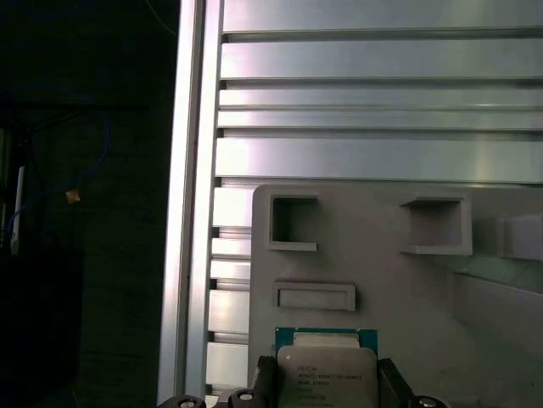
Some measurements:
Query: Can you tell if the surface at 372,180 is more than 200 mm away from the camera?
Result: Yes.
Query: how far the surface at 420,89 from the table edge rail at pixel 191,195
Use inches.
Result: I'd say 7.7 in.
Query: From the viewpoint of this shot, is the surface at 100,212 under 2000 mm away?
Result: Yes.
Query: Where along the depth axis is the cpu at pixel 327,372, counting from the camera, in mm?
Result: Depth: 123 mm.
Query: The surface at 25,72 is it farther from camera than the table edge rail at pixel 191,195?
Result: Yes.
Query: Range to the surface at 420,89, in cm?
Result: The depth is 25.4 cm.
